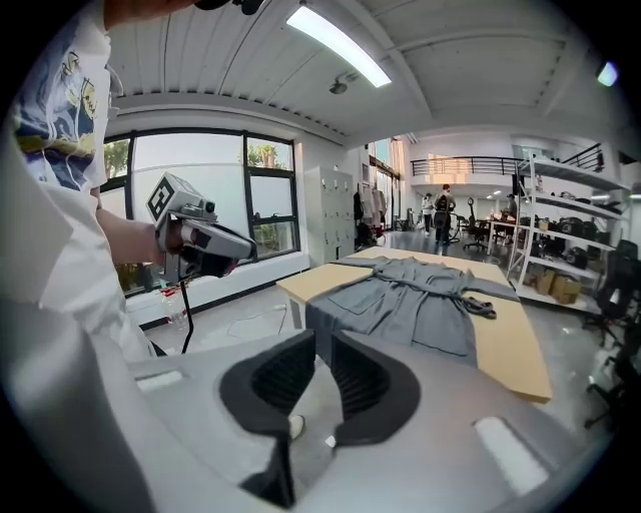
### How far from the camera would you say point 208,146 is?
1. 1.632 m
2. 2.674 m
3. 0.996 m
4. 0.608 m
1.

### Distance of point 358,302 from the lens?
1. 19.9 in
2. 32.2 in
1.

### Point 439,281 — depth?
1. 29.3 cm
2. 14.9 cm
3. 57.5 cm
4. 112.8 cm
3.

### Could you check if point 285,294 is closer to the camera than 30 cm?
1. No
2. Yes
1.

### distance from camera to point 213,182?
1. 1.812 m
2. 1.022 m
1.

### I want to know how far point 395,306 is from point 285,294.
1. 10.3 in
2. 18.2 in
2.

